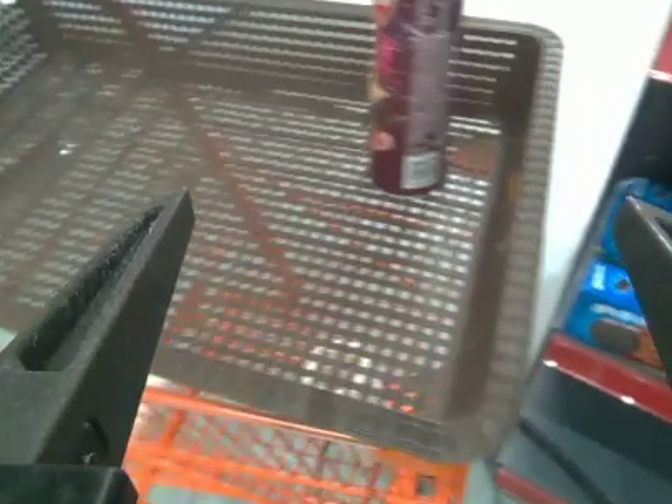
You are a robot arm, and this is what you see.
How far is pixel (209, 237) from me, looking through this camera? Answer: 41.7 cm.
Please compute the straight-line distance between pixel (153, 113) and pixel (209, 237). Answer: 16.4 cm.
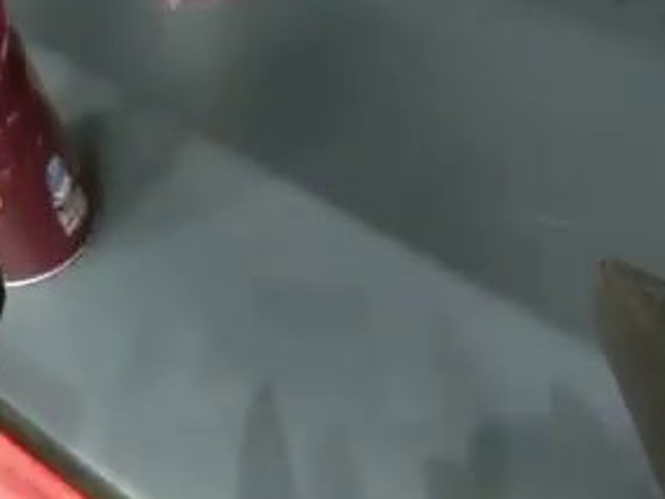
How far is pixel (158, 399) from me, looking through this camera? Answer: 27.5 cm.
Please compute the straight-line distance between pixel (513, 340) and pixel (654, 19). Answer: 18.3 cm.
